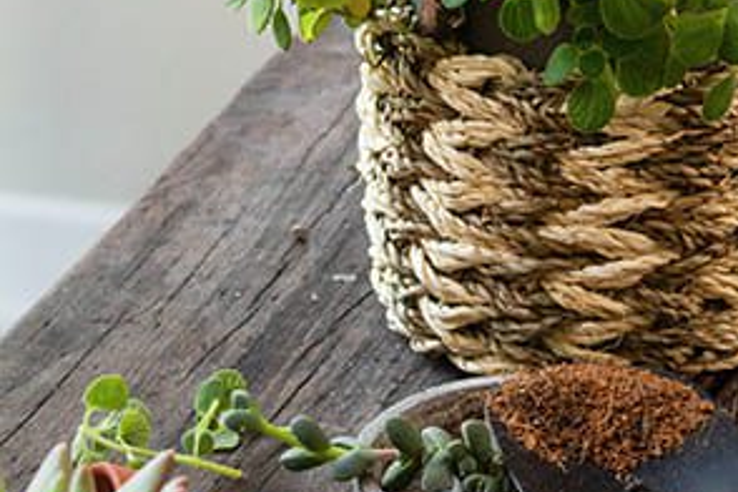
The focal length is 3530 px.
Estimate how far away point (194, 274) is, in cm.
132.9
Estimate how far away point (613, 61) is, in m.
1.17
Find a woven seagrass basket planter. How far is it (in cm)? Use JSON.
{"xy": [596, 204], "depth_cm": 120.2}
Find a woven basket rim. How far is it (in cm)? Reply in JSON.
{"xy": [535, 81], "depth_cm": 119.6}
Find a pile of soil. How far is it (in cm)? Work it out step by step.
Pixel: (598, 415)
Edge pixels: (490, 405), (704, 420)
Span in the image = √((704 - 490)² + (420 - 405)²) = 215 px
Physical span ≈ 7.1 cm
Distance = focal length × physical span / span in the image = 3530 × 7.1 / 215 = 116.6 cm
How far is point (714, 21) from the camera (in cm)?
116.7
